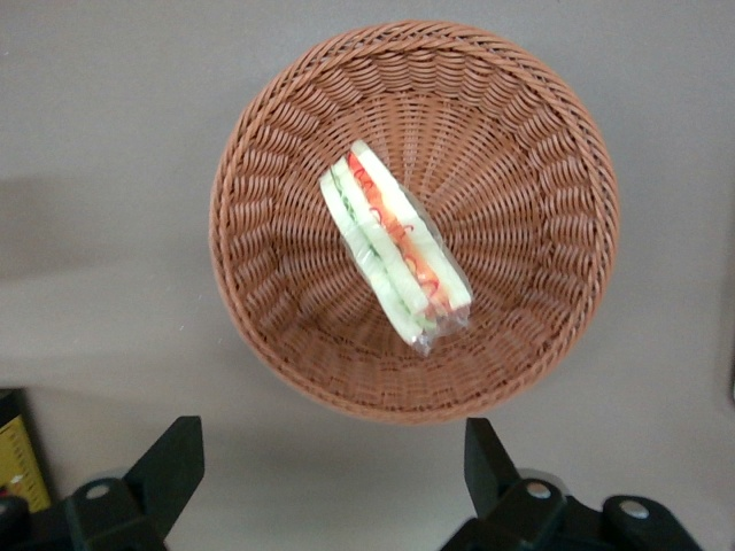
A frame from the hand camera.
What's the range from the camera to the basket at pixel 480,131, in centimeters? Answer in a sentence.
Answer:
Along the camera's viewing axis, the basket at pixel 480,131 is 33 cm out.
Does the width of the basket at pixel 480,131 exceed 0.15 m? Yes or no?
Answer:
Yes.
